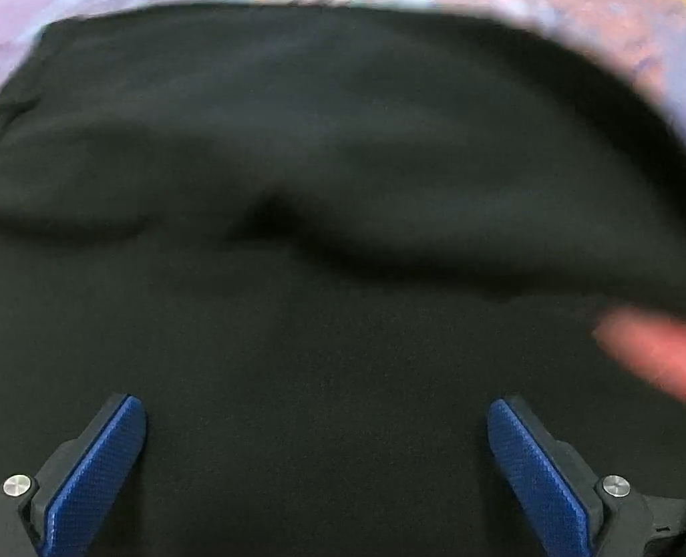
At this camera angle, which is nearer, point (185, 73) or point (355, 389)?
point (355, 389)

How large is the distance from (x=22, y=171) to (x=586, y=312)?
241mm

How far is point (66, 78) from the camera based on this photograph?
18.2 centimetres

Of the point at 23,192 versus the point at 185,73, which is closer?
the point at 23,192

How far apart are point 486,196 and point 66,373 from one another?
158 millimetres

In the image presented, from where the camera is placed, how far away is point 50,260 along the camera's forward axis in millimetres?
125

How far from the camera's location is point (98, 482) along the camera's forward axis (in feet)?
0.238

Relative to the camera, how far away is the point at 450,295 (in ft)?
0.433

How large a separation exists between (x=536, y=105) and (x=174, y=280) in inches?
7.77

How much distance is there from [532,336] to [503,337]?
1.2 cm

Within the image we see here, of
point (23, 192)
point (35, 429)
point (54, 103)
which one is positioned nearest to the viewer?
point (35, 429)

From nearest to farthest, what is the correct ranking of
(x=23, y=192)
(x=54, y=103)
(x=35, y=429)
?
1. (x=35, y=429)
2. (x=23, y=192)
3. (x=54, y=103)

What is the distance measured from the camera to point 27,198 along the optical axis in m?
0.130

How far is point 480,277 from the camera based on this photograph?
13.5 centimetres

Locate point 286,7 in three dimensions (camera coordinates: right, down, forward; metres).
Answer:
(-0.034, -0.178, 0.227)

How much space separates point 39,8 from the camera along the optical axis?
0.249 metres

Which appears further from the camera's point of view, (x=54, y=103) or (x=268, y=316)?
(x=54, y=103)

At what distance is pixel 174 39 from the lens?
0.201m

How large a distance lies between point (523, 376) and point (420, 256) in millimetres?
52

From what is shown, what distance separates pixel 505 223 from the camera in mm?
135

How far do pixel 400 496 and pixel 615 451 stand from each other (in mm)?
82

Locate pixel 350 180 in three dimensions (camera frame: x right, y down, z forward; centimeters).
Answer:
(0.3, -3.3, 13.5)

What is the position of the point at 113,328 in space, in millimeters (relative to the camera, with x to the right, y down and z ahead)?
(-73, 16, 116)
